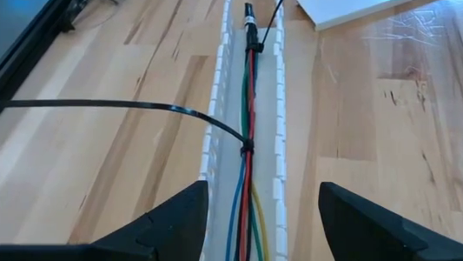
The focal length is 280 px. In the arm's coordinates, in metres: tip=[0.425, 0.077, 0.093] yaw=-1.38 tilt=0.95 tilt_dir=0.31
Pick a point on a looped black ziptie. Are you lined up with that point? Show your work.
Looped black ziptie: at (248, 148)
Where the gripper would land if lowered vertically: (275, 235)
Gap right in the picture: about -0.018 m
Gap up in the picture: about 0.081 m
Picture right, in the arm's axes = (cos(yaw), sin(yaw)) = (cos(-1.38), sin(-1.38)) = (0.190, -0.982)
Picture up, in the arm's axes = (-sin(yaw), cos(yaw)) = (0.982, 0.190)
Move = gap right * picture right + gap up * picture up = -0.018 * (0.190, -0.982) + 0.081 * (0.982, 0.190) = (0.076, 0.033) m
Target = tip + move = (0.425, 0.077) + (0.076, 0.033) = (0.501, 0.110) m
Distance to move = sqrt(0.076^2 + 0.033^2) = 0.083 m
Lined up (within 0.02 m)? 0.083 >= 0.02, so no
